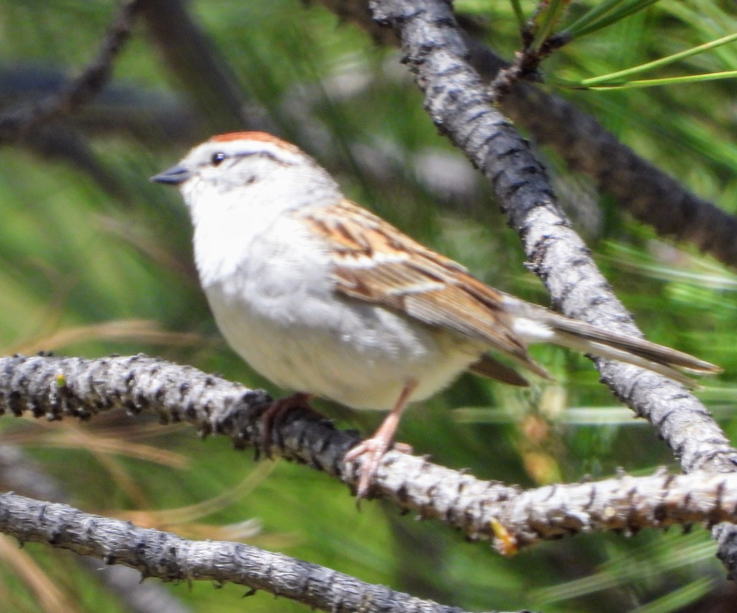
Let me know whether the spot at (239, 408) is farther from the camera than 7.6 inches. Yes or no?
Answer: yes
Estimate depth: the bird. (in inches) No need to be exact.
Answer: I'd say 12 inches.
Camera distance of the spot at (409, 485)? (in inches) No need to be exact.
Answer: That's 10 inches.
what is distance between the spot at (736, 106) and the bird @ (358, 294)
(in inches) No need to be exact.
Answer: Looks like 4 inches.
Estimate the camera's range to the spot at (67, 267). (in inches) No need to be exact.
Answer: The depth is 16 inches.
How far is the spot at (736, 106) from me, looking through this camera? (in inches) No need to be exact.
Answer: I'd say 13 inches.
